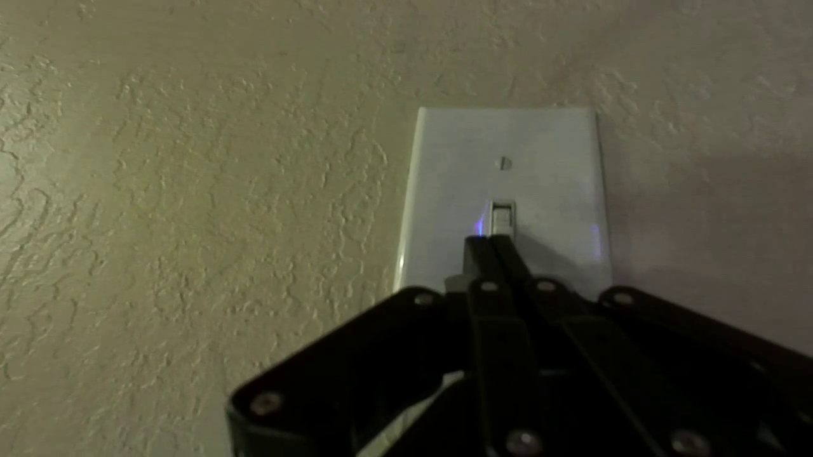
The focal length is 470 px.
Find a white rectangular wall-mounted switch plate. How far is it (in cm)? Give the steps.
Location: (508, 183)
Edge pixels: (406, 195), (605, 203)
Apparent span = sqrt((605 - 406)**2 + (203 - 195)**2) = 199 px
True span ~ 8.2 cm
Depth = focal length * true span / apparent span = 470 * 8.2 / 199 = 19.4 cm
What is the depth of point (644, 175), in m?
0.20
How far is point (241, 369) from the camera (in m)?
0.18
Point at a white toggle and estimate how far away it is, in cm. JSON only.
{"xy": [502, 219], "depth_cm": 18.7}
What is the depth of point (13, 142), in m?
0.25
